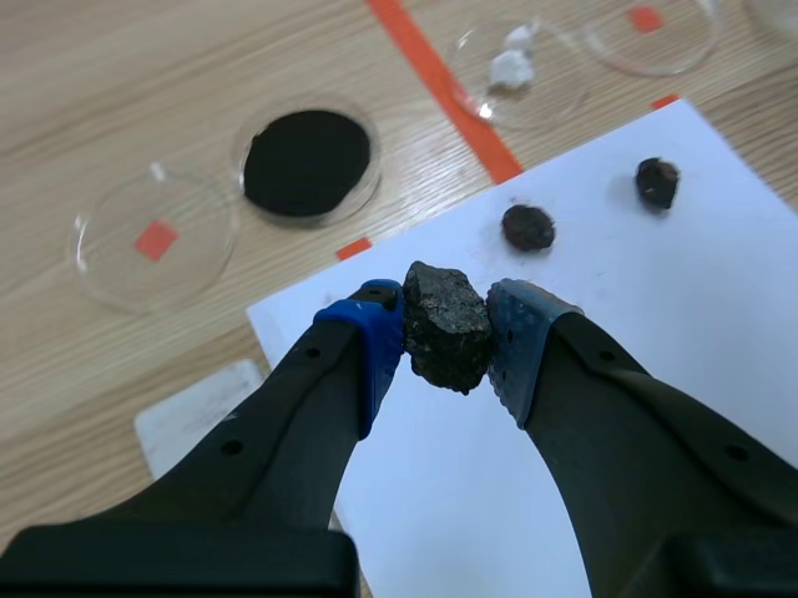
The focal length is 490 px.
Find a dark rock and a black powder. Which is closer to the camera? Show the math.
Dark rock: at (445, 322), depth ≈ 13.6 cm
Black powder: at (308, 163), depth ≈ 29.7 cm
Depths: 13.6 < 29.7
Answer: dark rock
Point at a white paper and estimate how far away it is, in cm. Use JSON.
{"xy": [698, 249], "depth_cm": 27.0}
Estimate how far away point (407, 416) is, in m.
0.243
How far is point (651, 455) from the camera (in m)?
0.082
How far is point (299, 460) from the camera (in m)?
0.086
